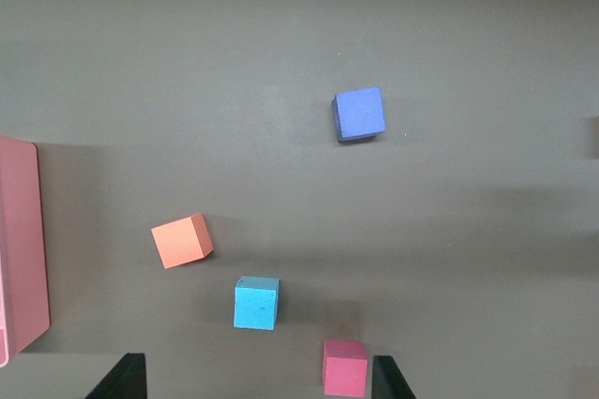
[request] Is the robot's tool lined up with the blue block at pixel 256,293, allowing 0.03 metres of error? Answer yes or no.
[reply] no
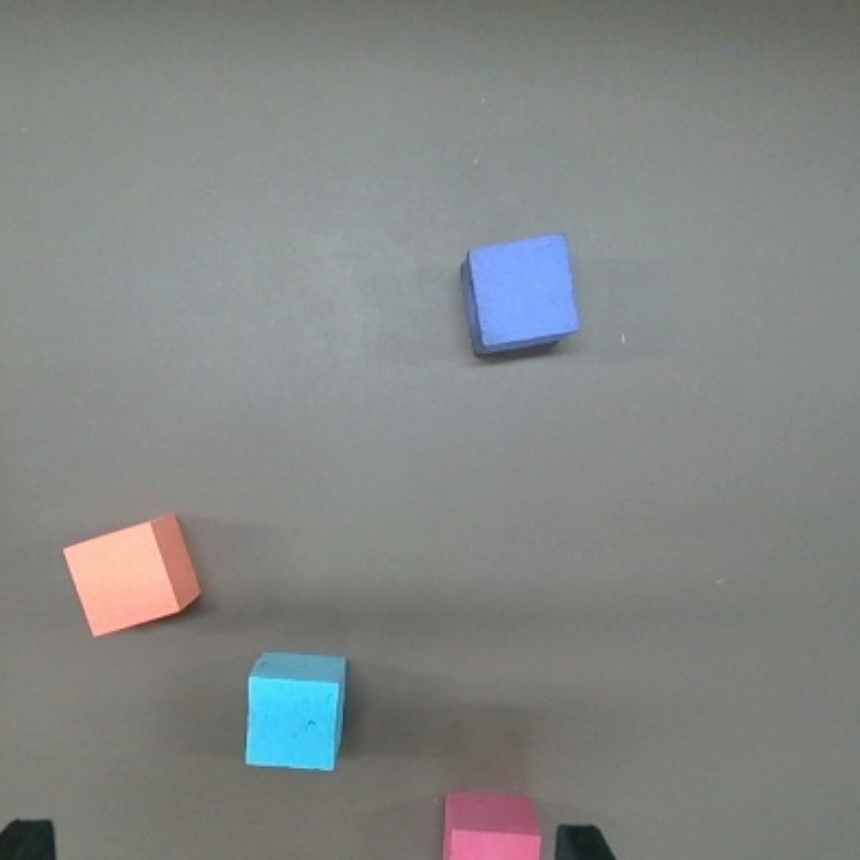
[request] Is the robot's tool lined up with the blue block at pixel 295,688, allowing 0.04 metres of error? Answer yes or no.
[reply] no
